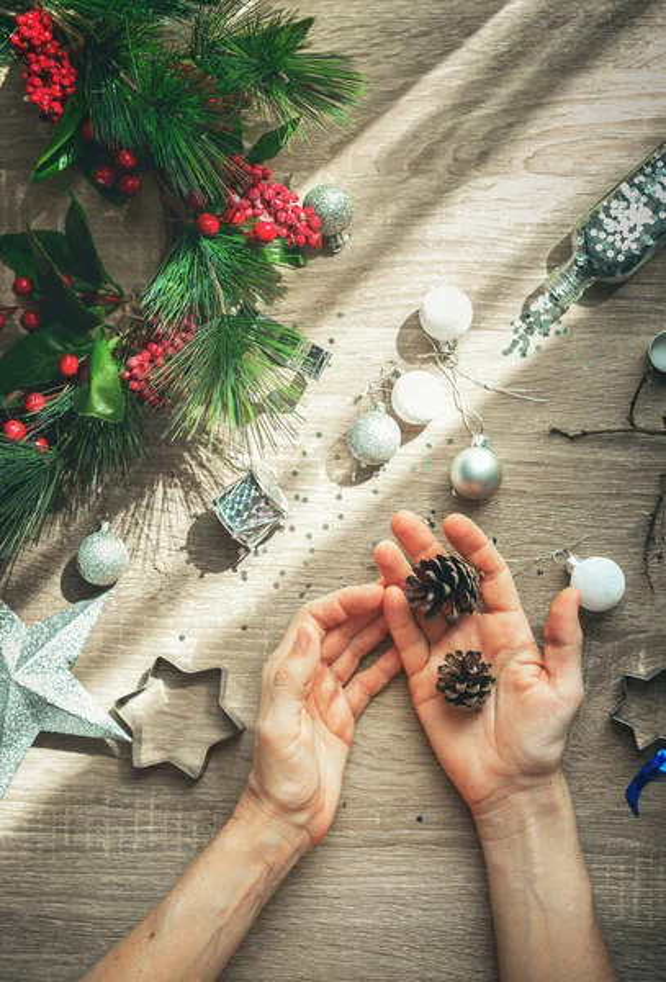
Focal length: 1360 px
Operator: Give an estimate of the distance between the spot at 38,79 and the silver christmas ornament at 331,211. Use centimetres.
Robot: around 18.8 cm
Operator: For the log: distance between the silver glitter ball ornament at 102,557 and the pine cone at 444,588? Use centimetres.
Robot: around 21.0 cm
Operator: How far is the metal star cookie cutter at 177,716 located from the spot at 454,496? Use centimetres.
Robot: around 22.4 cm
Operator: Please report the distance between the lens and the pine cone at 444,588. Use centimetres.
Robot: around 81.9 cm
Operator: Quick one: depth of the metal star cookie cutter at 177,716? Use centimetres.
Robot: around 86.3 cm
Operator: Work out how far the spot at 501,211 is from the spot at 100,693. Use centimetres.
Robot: around 39.8 cm
